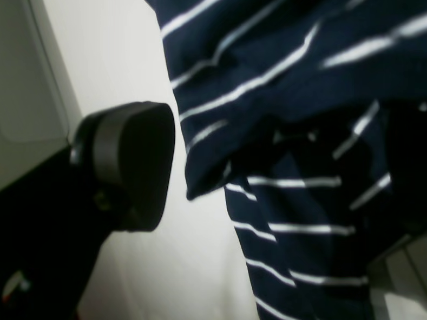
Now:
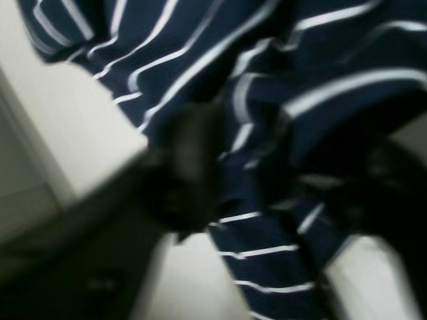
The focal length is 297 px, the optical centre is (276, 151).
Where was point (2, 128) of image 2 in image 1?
[37, 71]
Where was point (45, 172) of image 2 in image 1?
[70, 124]
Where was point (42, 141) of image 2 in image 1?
[74, 90]
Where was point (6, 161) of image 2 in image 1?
[33, 105]
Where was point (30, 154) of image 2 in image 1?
[59, 102]
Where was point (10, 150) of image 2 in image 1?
[40, 94]
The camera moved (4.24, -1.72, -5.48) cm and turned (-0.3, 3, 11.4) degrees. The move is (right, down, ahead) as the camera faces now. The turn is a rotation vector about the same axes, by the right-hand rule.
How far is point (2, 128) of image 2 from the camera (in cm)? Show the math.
Match in image 1: (37, 71)
Lens distortion: small
Without the rotation = (37, 71) rotated by (0.3, -3, -11.4) degrees = (-2, 118)
Parallax in y = 118 - 128 = -10 px
Pixels from centre = 118 - 151 = -33 px
Depth = (focal length × move down - pixels from centre × move ahead) / parallax = (297 × (-1.72) - (-33) × (-5.48)) / (-10) = (-510.84 - 180.84) / (-10) = -691.68 / (-10) = 69.2 cm
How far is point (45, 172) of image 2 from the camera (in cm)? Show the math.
Match in image 1: (70, 124)
Lens distortion: small
Without the rotation = (70, 124) rotated by (0.3, -3, -11.4) degrees = (45, 166)
Parallax in y = 166 - 172 = -6 px, too small to triangulate
Depth by eye ≈ 65.9 cm
